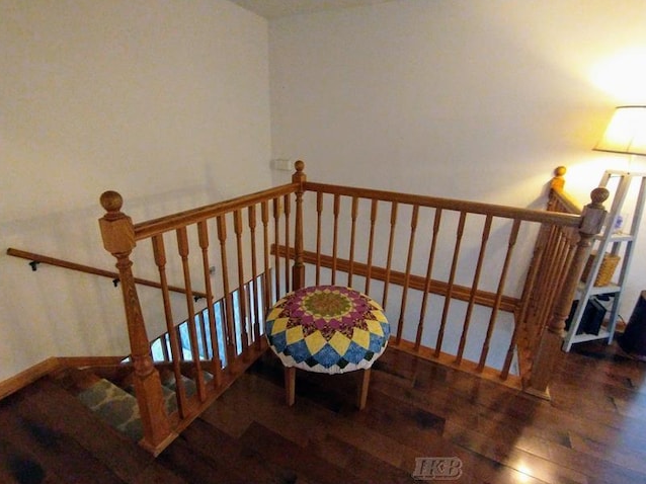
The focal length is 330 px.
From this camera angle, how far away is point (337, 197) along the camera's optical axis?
6.10 ft

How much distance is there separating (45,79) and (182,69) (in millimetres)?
900

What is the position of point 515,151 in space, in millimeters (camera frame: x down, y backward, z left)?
(-644, -2326, -1373)

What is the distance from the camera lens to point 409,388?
170 centimetres

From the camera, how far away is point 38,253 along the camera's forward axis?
174 centimetres

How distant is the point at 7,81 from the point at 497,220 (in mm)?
3038

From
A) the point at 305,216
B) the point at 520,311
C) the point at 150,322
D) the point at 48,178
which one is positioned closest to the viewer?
the point at 48,178

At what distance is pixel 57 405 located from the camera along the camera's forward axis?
158cm

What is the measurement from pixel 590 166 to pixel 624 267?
687 mm

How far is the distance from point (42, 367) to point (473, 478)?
2.24 meters

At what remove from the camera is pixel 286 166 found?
128 inches

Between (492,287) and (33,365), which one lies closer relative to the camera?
(33,365)

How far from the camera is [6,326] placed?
5.49 ft

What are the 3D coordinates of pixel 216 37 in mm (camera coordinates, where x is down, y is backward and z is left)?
(-1564, -2509, 818)

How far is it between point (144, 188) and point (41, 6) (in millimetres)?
1016

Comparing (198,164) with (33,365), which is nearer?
(33,365)

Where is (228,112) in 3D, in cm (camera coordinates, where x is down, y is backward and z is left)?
(-109, -277, 80)

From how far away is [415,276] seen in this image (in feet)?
9.71

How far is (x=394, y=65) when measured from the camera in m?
2.52

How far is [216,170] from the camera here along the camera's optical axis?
2766 mm

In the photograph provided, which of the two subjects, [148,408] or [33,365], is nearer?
[148,408]

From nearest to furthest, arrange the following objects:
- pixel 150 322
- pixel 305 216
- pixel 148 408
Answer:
1. pixel 148 408
2. pixel 150 322
3. pixel 305 216

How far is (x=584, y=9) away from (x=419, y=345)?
2.23 m
